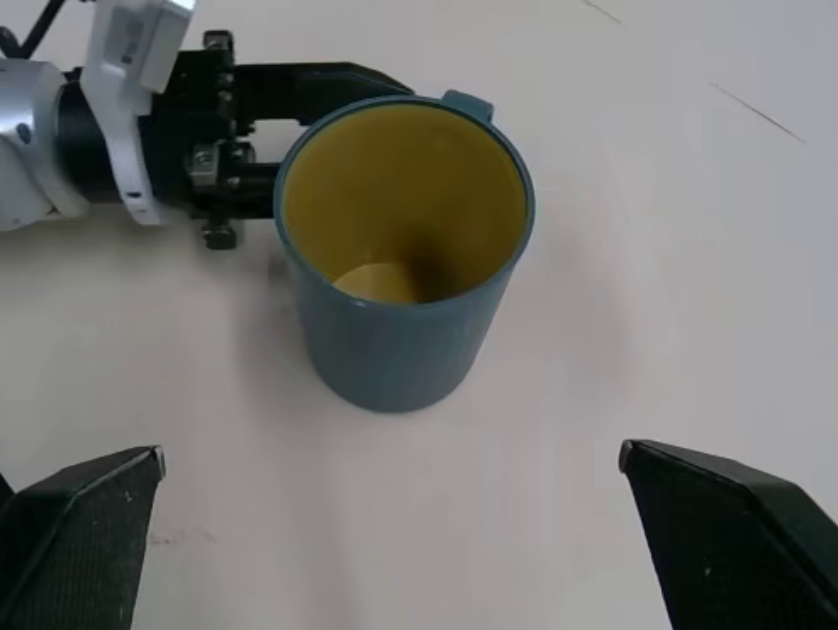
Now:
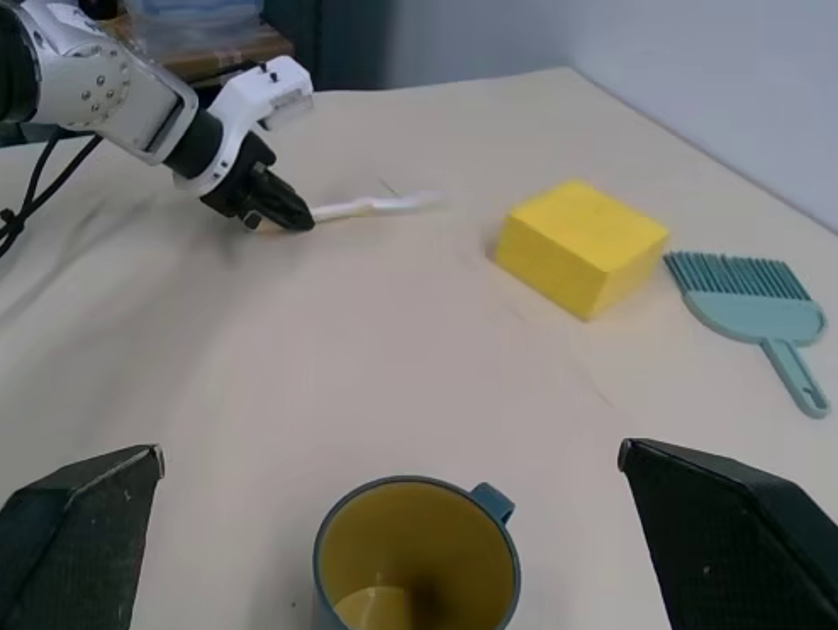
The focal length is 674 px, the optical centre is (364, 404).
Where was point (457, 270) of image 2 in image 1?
out of view
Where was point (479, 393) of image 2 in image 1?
[434, 33]
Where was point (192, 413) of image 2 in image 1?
hidden
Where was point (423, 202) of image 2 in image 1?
out of view
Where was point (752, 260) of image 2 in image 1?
out of view
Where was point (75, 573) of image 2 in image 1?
on the gripper
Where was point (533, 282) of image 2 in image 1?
out of view
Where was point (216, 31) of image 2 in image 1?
out of view
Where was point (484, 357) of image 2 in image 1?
out of view
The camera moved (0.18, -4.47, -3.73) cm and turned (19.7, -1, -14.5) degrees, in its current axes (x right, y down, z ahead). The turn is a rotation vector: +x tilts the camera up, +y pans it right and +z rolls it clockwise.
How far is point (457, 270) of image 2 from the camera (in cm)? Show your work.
Same point in image 1: out of view, so can't triangulate
Estimated depth ≈ 53.0 cm
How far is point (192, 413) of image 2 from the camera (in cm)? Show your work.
Same point in image 1: hidden, so can't triangulate
Estimated depth ≈ 39.9 cm
